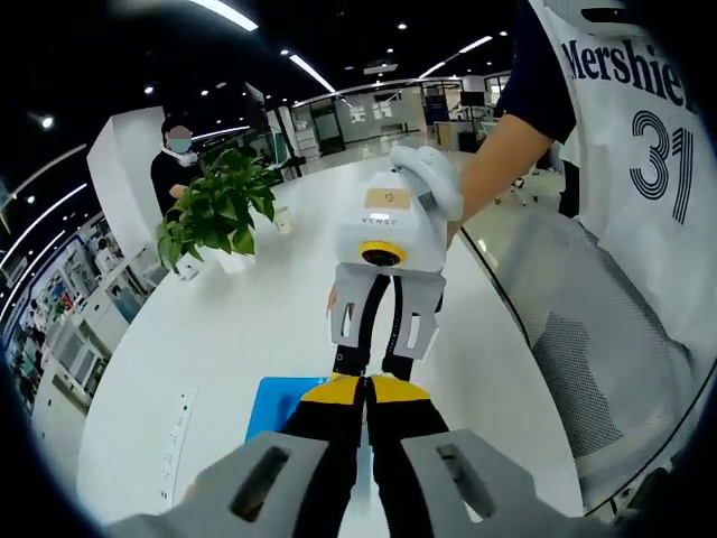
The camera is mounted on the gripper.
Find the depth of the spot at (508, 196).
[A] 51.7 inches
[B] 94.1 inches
B
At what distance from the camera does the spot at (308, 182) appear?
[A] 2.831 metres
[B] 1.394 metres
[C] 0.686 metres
B
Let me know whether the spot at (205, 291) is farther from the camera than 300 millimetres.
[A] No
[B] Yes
B
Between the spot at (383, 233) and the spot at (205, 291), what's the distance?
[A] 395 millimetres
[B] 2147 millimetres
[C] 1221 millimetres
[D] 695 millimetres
D
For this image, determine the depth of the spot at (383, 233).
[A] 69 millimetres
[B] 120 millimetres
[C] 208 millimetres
B
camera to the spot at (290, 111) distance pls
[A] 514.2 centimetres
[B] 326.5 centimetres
A
